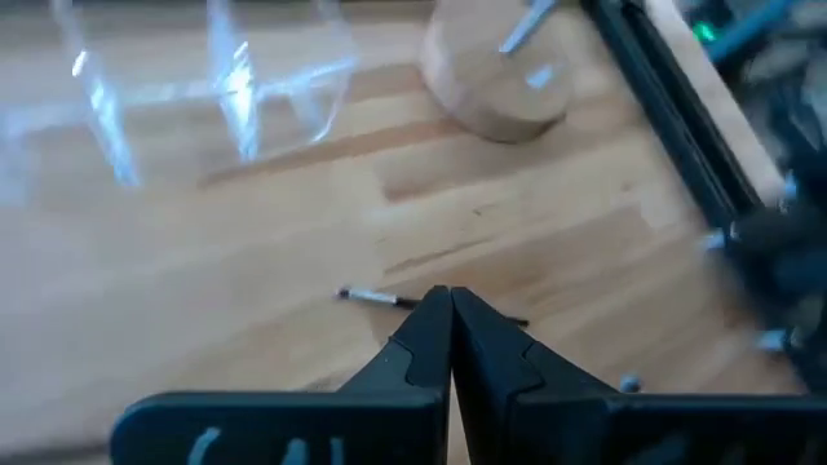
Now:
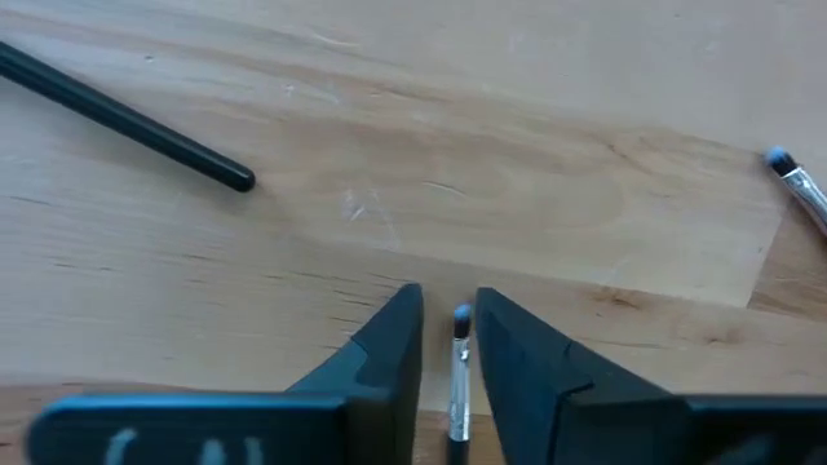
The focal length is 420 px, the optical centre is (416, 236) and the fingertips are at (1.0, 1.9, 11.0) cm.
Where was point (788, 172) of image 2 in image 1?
[349, 293]
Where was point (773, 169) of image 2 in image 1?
[342, 296]
